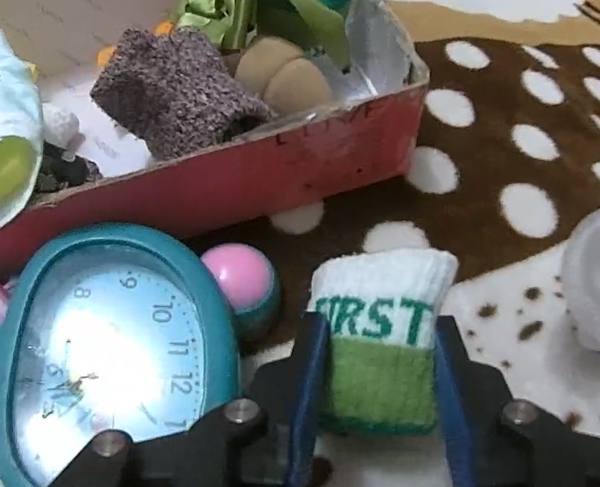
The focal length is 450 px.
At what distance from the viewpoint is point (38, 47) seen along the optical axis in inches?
9.15

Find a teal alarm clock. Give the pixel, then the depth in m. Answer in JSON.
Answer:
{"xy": [104, 371], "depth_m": 0.132}

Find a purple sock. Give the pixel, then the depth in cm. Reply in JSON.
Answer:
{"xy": [176, 96], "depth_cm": 15.0}

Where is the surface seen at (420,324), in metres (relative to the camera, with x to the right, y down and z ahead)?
(0.030, 0.021, 0.109)

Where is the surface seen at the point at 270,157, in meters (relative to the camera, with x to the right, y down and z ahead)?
(-0.011, -0.030, 0.155)

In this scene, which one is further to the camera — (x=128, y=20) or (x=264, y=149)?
(x=128, y=20)

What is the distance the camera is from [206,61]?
0.164 metres

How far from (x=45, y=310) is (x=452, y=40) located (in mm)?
265

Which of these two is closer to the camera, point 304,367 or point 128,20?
point 304,367

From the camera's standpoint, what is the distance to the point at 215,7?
202 mm

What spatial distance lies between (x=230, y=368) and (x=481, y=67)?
0.218 metres

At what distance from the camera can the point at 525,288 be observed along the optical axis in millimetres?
159

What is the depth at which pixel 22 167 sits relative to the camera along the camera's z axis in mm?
129

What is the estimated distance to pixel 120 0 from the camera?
0.230 m

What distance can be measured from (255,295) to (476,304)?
83 mm

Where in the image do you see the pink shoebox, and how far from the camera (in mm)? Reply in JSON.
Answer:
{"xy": [321, 161], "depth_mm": 167}

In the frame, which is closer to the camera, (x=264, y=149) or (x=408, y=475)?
(x=408, y=475)

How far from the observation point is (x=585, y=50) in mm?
266

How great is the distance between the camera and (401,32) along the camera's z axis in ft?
0.572

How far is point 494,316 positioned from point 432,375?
0.204 ft
